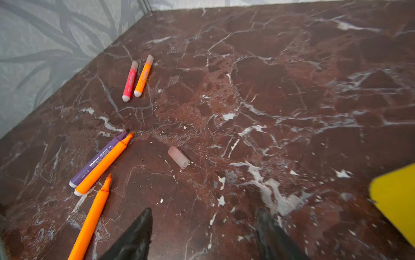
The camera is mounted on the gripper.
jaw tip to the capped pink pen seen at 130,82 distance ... 35 centimetres
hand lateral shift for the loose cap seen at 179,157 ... 3 centimetres left
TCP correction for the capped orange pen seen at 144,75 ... 14 centimetres left / 4 centimetres up
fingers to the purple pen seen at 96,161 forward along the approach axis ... 14 centimetres
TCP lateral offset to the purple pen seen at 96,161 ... 18 centimetres left
